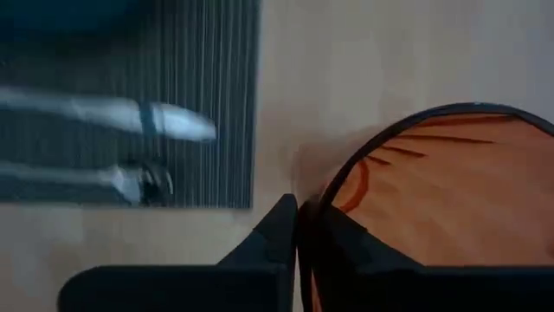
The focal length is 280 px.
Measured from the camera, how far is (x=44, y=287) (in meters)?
0.232

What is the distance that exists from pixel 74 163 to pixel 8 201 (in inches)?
2.36

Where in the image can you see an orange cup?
[450, 199]

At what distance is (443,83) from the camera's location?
0.825 feet

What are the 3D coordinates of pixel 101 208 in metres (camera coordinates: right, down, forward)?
(-0.146, 0.042, 0.231)

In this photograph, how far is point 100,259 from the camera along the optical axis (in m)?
0.235

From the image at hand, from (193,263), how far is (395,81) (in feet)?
0.785

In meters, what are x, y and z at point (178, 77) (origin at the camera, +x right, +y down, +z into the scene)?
(-0.079, -0.064, 0.224)

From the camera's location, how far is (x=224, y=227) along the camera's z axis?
24.4cm

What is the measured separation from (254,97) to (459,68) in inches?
7.38

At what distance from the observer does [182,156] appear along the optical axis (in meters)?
0.232

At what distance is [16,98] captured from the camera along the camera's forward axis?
8.32 inches

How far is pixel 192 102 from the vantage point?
228 mm

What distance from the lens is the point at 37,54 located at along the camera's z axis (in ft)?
0.687
